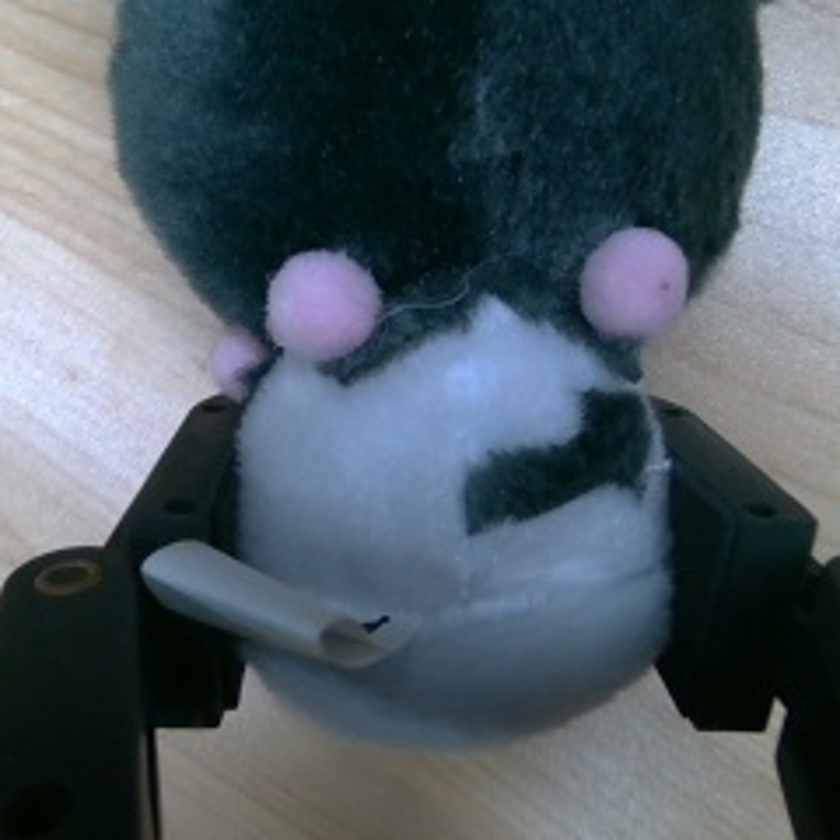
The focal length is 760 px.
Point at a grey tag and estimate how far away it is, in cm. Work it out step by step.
Position in the image: (267, 607)
Edges: (145, 564), (389, 651)
Apparent size = √((389 − 145)² + (651 − 564)²) = 259 px
True size ≈ 2.4 cm
Distance from the camera = focal length × true size / apparent size = 760 × 2.4 / 259 = 7.0 cm
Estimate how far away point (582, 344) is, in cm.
7.2
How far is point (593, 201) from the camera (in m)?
0.069
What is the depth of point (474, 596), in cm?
7.1
